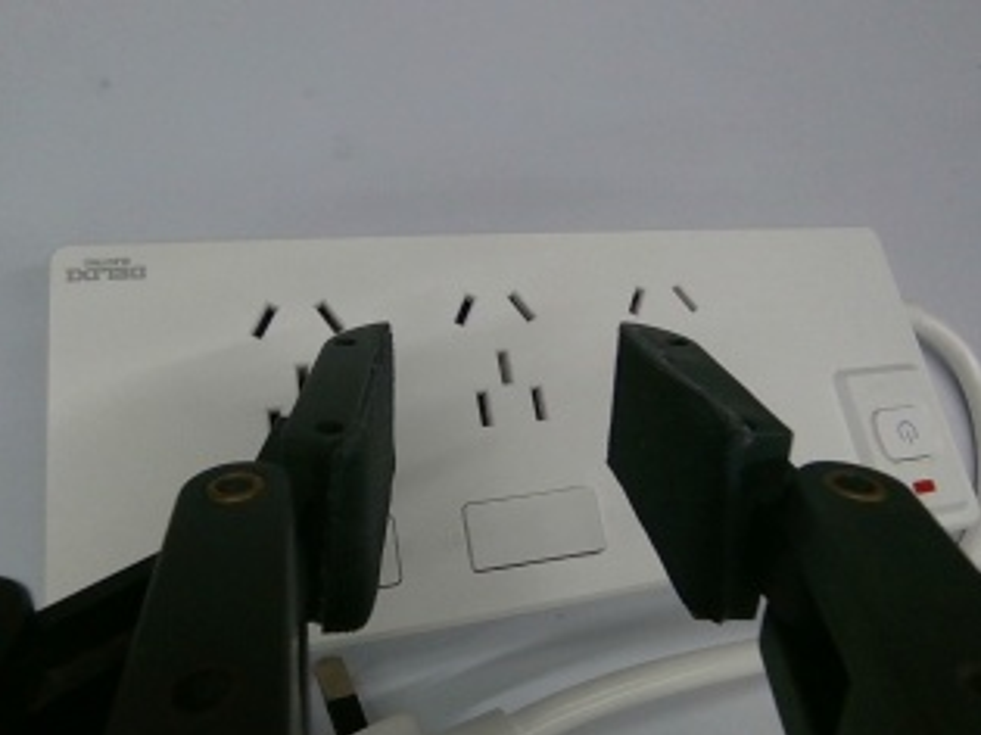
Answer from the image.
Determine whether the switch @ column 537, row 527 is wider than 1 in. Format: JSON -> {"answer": false}
